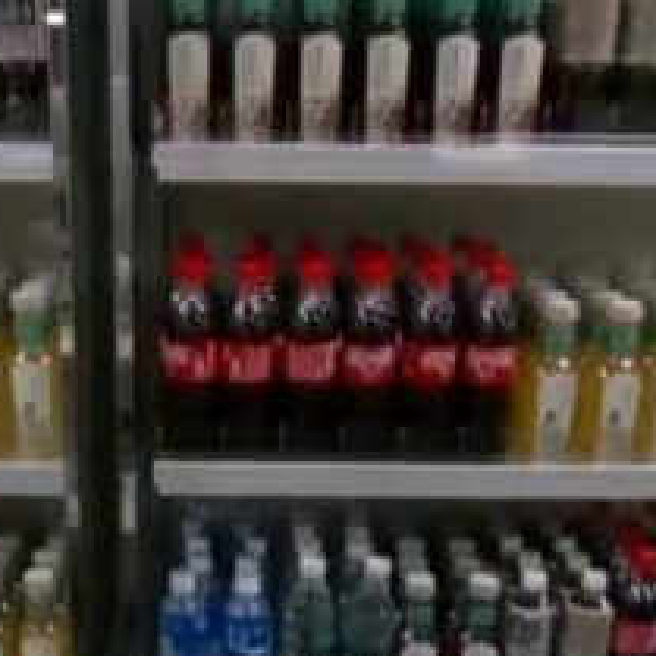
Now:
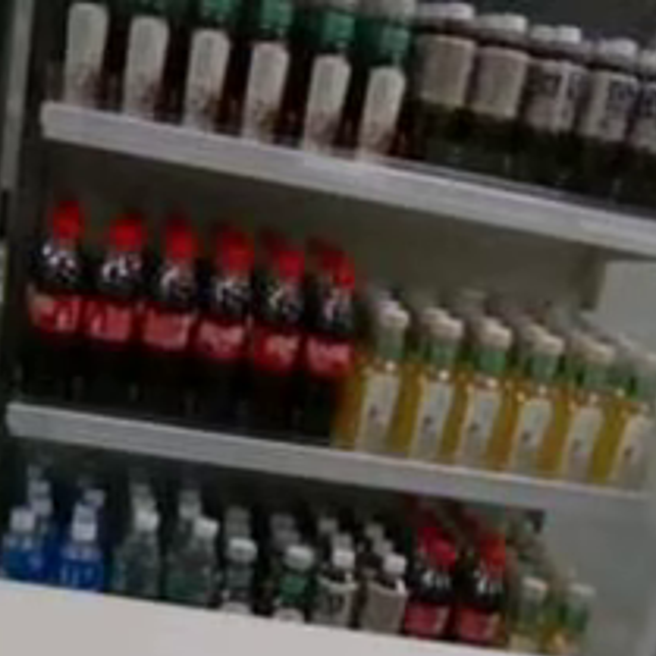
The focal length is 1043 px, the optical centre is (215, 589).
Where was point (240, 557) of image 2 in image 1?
[418, 594]
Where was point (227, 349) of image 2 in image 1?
[378, 372]
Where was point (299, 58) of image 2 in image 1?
[421, 44]
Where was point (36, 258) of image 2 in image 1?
[164, 308]
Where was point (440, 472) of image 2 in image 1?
[636, 472]
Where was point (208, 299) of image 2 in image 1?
[351, 321]
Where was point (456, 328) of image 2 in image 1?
[635, 308]
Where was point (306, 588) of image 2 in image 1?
[496, 619]
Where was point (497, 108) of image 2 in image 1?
[655, 55]
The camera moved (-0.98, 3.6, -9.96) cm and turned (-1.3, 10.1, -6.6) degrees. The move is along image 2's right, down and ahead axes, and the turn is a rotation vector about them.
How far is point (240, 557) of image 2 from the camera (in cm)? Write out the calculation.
In image 1: (418, 594)
Lens distortion: small
With the camera's turn undone = (418, 594) rotated by (1.3, -10.1, 6.6) degrees = (231, 583)
Disparity in y = 583 − 557 = 26 px
Pixels from centre = 583 − 589 = -6 px
Depth = (focal length × move down − pixels from centre × move ahead) ÷ disparity = (1043 × 3.6 − (-6) × (-9.96)) ÷ 26 = (3754.8 − 59.76) ÷ 26 = 3695.04 ÷ 26 = 142.1 cm
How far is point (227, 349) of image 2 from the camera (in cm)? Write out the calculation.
In image 1: (378, 372)
Lens distortion: small
With the camera's turn undone = (378, 372) rotated by (1.3, -10.1, 6.6) degrees = (218, 360)
Disparity in y = 360 − 349 = 11 px
Pixels from centre = 360 − 589 = -229 px
Depth = (focal length × move down − pixels from centre × move ahead) ÷ disparity = (1043 × 3.6 − (-229) × (-9.96)) ÷ 11 = (3754.8 − 2280.84) ÷ 11 = 1473.96 ÷ 11 = 134.0 cm
